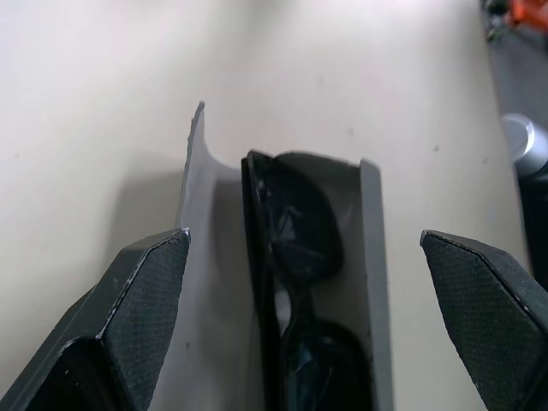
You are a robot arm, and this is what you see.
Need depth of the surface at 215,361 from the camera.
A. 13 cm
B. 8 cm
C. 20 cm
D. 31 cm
A
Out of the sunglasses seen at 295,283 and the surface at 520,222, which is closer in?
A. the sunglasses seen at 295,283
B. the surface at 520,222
A
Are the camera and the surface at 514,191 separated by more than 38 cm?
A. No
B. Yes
A
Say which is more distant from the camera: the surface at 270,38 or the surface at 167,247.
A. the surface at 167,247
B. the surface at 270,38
B
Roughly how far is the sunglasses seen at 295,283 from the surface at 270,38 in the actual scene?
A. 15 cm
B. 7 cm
A
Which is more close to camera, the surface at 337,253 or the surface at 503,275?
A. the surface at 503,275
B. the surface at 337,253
A
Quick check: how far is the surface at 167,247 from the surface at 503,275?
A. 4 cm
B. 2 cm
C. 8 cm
C
